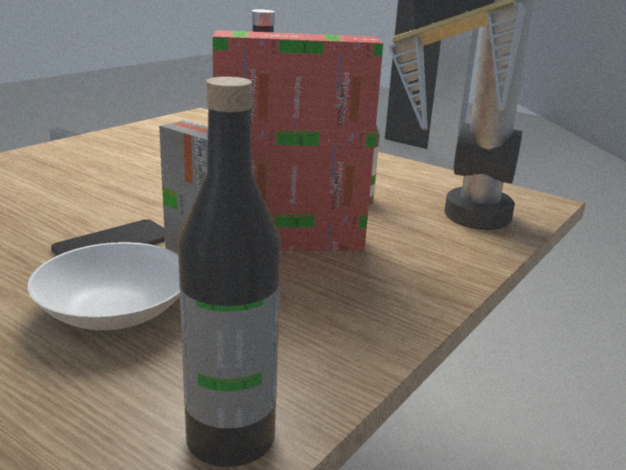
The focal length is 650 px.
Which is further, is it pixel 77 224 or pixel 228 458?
pixel 77 224

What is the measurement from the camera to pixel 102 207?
3.277ft

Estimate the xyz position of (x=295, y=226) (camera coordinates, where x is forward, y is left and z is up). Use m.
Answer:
(0.877, 0.024, 0.011)

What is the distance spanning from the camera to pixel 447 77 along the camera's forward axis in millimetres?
2829

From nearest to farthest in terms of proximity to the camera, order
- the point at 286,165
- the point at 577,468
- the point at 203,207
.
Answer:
the point at 203,207 → the point at 286,165 → the point at 577,468

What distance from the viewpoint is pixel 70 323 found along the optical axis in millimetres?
659

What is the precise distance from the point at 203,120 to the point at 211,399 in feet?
3.569

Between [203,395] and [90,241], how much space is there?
443mm

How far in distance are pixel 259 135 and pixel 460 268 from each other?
0.319 meters

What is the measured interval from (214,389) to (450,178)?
81.7 cm

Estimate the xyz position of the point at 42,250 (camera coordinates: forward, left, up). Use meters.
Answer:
(0.856, 0.357, -0.020)

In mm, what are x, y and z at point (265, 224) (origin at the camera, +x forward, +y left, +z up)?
(461, 34, 8)

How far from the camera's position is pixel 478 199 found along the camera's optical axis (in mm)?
992

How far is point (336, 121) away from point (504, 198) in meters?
0.347

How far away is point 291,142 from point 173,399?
37.0cm

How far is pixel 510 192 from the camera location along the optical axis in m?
1.150

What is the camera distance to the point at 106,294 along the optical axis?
0.753 metres

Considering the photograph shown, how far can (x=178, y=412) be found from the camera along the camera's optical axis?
0.579m

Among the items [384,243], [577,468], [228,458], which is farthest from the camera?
[577,468]

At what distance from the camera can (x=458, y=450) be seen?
5.225 feet

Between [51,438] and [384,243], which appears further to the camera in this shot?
[384,243]

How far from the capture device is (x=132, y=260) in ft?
2.577
